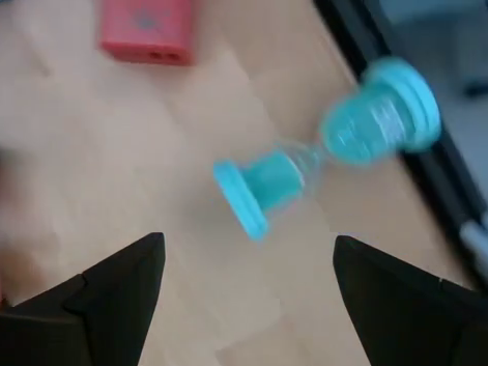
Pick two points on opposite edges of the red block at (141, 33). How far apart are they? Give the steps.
True size: about 4.4 cm
Edges: (99, 33), (193, 33)
Size in pixels = 193 - 99 = 94 px
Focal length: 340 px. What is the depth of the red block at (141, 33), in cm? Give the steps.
Distance from the camera = focal length * true size / size in pixels = 340 * 4.4 / 94 = 15.9 cm
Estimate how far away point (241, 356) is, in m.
0.195
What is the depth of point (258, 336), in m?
0.193
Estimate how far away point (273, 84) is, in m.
0.184
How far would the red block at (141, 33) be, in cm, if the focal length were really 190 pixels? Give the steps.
Distance from the camera = focal length * true size / size in pixels = 190 * 4.4 / 94 = 8.9 cm
